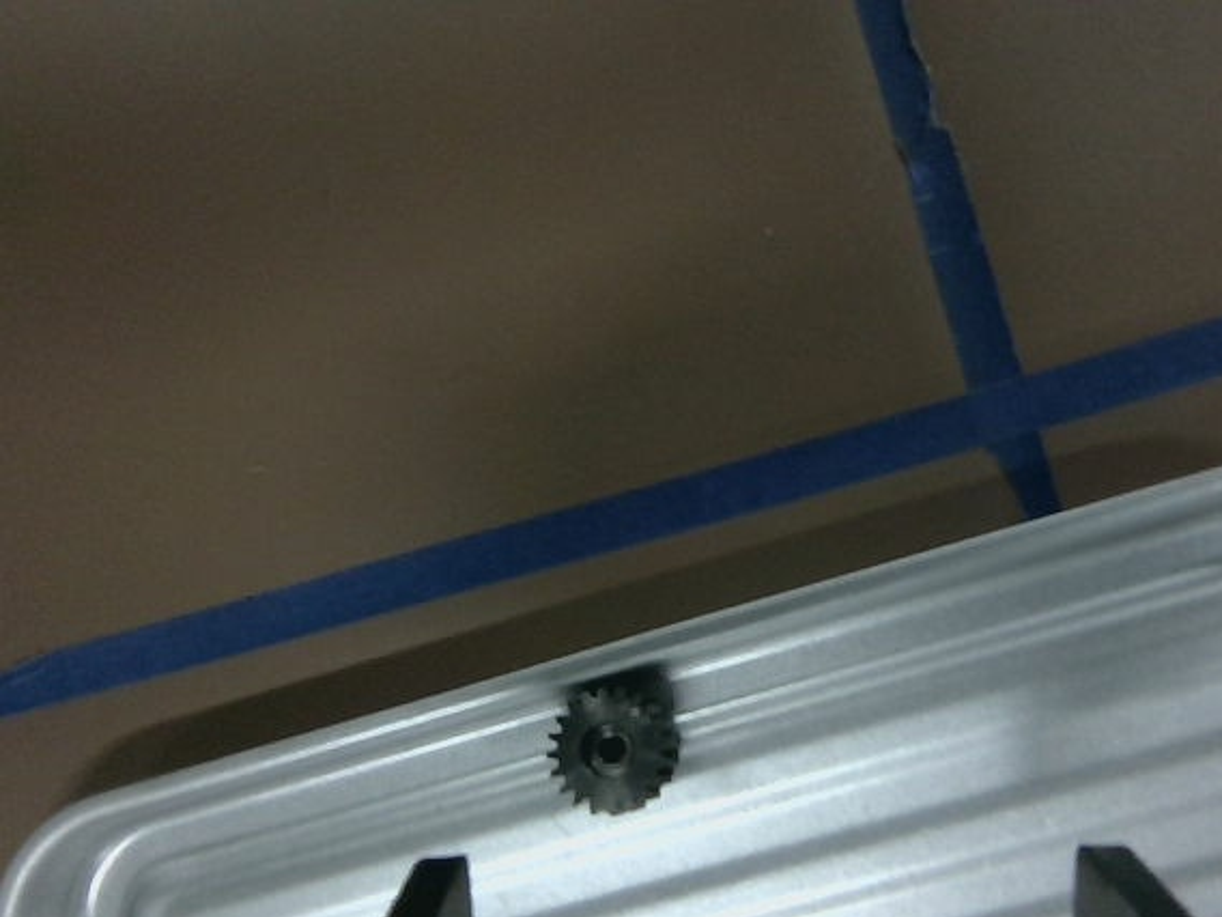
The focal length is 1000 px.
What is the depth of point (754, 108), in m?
0.185
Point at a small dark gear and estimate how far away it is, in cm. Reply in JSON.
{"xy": [614, 754], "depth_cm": 17.4}
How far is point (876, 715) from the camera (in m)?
0.177
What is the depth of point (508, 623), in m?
0.186
